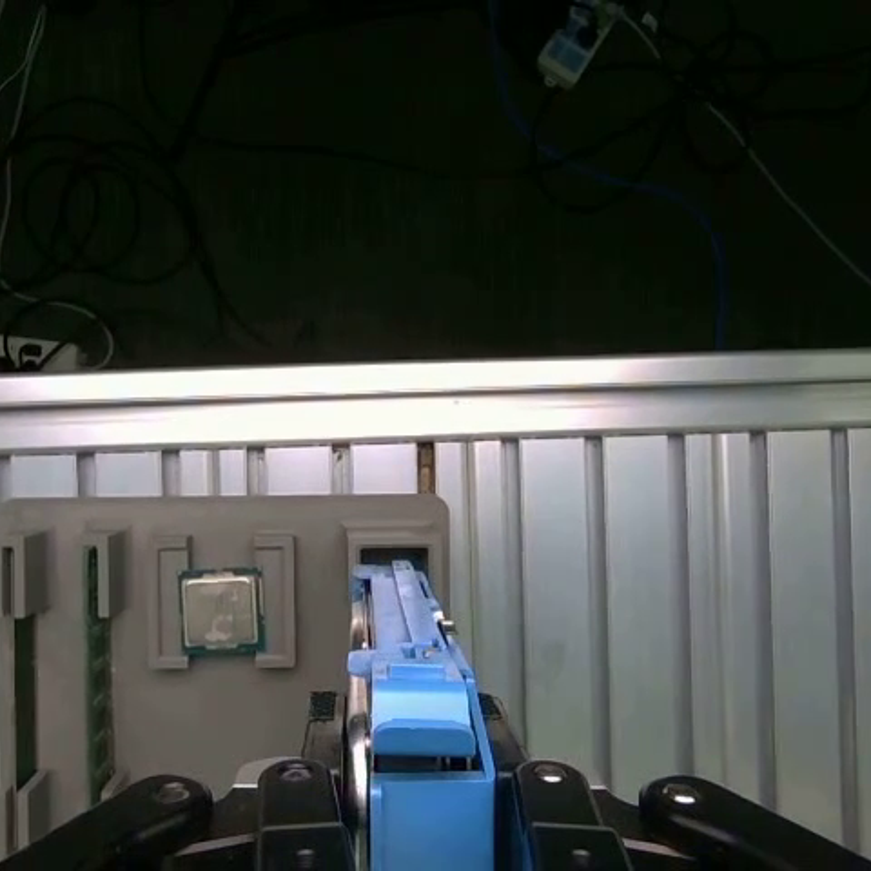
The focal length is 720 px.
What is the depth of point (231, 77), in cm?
115.6
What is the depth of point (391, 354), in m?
1.165
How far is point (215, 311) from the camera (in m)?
1.159
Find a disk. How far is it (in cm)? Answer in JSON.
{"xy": [409, 728], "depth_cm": 12.1}
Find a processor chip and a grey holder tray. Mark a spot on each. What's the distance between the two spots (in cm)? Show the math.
Processor chip: pixel (220, 612), depth ≈ 31.4 cm
Grey holder tray: pixel (311, 527), depth ≈ 32.5 cm
Offset across the image ≈ 5.3 cm
Depth offset = 32.5 − 31.4 = 1.1 cm
Total distance = √(offset across the image² + depth offset²) = √(5.3² + 1.1²) = 5.4 cm
